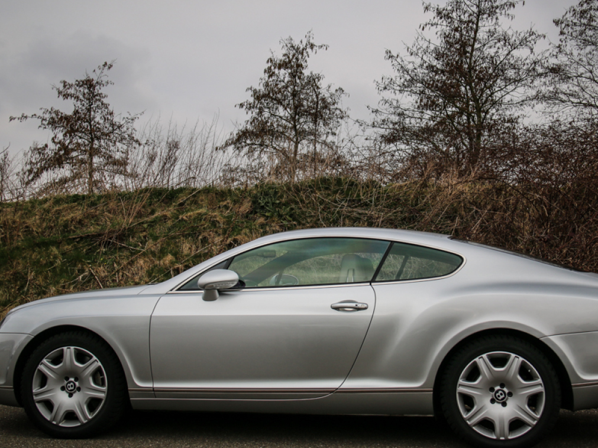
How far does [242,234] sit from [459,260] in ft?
22.8

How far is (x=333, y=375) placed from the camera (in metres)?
3.65

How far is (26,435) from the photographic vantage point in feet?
13.6

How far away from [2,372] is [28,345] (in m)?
0.25

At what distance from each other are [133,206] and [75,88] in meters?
11.0

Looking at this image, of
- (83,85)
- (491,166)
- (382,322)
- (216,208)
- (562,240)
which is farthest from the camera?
(83,85)

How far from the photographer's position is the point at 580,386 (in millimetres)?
3418

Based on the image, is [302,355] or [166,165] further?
[166,165]

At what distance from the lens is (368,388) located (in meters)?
3.61

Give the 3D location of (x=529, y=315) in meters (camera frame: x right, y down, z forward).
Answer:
(1.42, 0.56, 3.49)

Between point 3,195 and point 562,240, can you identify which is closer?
point 562,240

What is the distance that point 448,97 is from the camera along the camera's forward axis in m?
18.7

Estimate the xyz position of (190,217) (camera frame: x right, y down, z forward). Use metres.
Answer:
(-2.06, -0.12, 10.95)

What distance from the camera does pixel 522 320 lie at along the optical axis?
3483 millimetres

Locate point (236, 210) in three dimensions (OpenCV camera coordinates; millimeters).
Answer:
(-1199, -267, 11059)

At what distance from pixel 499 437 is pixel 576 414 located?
1.57 metres

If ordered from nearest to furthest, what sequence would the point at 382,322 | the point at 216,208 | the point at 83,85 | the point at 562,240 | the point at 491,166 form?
the point at 382,322, the point at 562,240, the point at 491,166, the point at 216,208, the point at 83,85

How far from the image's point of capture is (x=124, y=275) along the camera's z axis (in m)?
9.59

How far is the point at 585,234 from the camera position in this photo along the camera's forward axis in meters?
6.50

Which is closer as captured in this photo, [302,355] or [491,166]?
[302,355]

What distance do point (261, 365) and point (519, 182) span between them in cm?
525

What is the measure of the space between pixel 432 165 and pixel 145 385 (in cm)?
754

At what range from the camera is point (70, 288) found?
30.5 feet
